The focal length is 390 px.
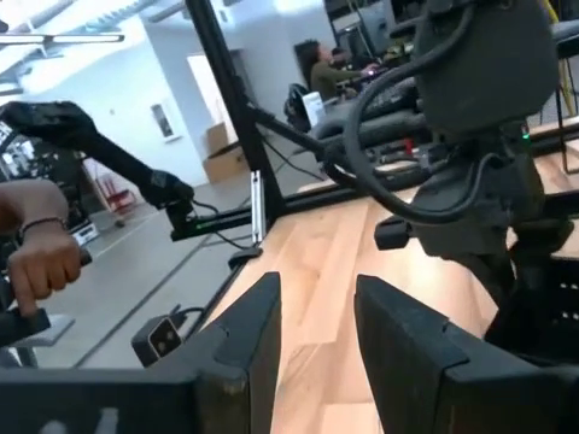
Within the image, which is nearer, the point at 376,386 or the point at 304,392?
the point at 376,386

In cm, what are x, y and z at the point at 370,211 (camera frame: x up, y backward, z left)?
(0.9, -68.3, -14.2)

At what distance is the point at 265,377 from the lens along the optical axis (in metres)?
0.08

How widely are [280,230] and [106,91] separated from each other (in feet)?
16.61

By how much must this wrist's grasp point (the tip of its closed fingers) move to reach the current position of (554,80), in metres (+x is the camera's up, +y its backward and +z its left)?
(0.082, -0.070, -0.112)

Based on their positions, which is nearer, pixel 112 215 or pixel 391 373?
pixel 391 373

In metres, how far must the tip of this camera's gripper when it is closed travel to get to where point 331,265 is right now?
0.45

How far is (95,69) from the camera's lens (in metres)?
4.87

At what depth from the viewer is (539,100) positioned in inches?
7.22

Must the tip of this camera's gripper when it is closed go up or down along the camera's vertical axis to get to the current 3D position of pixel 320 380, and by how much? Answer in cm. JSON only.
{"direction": "down", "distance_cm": 13.0}

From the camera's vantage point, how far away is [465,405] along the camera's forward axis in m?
0.06

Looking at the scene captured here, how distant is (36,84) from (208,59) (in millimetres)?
5053

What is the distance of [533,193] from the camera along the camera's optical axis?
238 millimetres

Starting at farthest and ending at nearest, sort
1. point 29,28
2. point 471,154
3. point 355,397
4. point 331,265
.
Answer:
point 29,28 → point 331,265 → point 355,397 → point 471,154

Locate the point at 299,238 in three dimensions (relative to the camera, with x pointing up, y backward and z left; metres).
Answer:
(-0.037, -0.682, -0.018)

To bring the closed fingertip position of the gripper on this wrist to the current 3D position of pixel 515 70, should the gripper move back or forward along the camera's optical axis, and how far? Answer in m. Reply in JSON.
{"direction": "forward", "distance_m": 0.074}

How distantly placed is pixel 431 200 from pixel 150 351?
34.6cm

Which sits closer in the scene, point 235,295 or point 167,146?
point 235,295

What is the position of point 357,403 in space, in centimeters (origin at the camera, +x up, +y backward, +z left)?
(-15.3, -31.8, -5.6)

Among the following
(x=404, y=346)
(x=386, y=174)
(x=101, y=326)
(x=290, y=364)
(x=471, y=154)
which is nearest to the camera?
(x=404, y=346)

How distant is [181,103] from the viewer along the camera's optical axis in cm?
529.6

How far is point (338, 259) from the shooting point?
561 mm

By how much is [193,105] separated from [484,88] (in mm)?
5570

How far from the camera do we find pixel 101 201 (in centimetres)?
464.7

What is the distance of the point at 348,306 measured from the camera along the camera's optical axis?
44.6cm

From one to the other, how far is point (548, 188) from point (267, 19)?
4.82 metres

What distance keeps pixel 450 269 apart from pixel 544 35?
31.2cm
